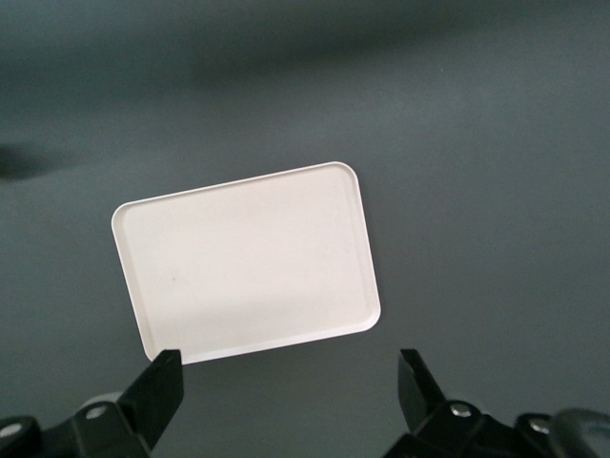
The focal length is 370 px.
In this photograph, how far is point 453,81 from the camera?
21.62 inches

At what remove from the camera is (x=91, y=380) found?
1.947 feet

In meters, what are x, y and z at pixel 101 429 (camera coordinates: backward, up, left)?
(-0.091, -0.050, 0.052)

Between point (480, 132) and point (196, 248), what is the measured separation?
47.2 cm

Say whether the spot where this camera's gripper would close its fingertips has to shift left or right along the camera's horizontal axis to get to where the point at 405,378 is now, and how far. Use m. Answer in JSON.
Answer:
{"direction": "right", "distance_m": 0.044}

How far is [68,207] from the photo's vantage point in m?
0.560

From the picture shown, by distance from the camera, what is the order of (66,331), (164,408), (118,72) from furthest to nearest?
(66,331), (118,72), (164,408)

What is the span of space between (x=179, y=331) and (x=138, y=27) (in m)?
0.464

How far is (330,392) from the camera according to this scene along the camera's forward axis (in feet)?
1.978

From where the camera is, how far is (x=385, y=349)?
1.955ft

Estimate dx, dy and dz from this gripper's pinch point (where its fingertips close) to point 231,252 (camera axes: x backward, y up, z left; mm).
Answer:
(-417, 18, 112)

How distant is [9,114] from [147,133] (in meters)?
0.206

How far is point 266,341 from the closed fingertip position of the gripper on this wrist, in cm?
45.7

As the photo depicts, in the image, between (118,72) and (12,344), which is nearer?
(118,72)

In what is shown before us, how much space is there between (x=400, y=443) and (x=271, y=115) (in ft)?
1.719

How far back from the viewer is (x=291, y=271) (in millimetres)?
578

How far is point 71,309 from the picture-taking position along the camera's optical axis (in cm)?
57.9

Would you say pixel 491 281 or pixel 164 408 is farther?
pixel 491 281

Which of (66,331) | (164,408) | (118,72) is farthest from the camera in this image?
(66,331)

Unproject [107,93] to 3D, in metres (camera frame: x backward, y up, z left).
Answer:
(-0.542, 0.201, 0.301)

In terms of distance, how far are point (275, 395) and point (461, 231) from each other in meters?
0.400

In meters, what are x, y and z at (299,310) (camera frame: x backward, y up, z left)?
(-0.585, -0.129, 0.015)

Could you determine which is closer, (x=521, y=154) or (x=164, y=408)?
(x=164, y=408)

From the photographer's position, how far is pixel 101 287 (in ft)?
1.889

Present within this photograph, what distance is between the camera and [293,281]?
57.9 cm

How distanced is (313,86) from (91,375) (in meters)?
0.579

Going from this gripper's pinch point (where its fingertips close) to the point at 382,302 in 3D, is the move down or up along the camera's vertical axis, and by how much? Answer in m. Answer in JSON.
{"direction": "down", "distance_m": 0.064}
